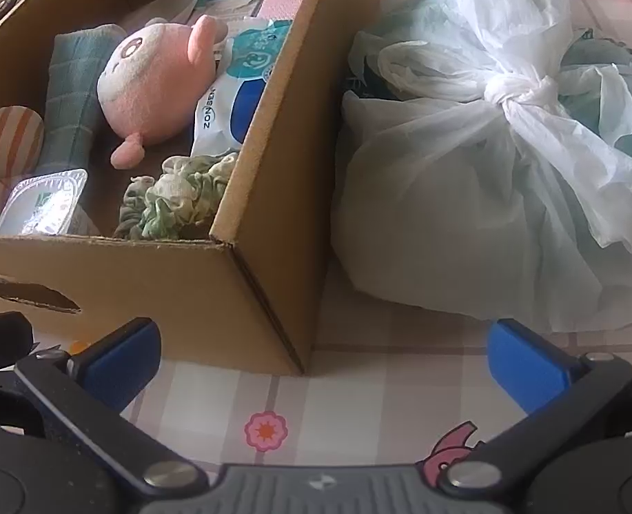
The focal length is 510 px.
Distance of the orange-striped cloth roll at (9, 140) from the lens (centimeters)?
Its depth is about 31.6 cm.
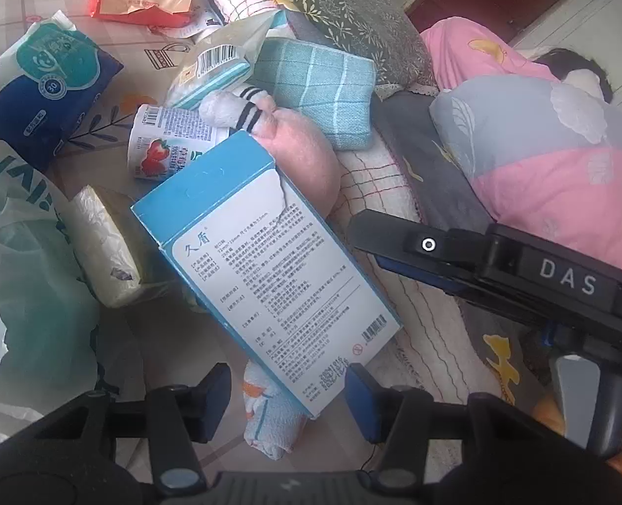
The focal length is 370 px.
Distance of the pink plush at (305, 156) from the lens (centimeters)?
Its depth is about 22.1 cm.
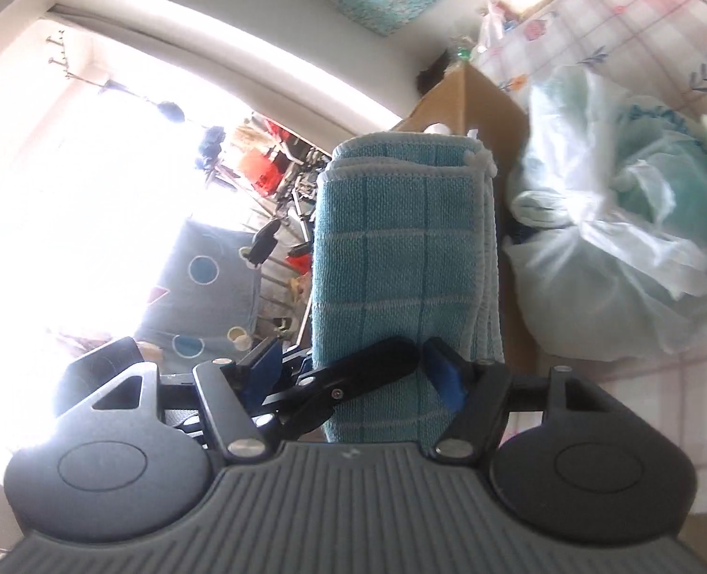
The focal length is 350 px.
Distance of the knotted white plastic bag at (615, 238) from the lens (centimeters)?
Its depth is about 16.2 cm.
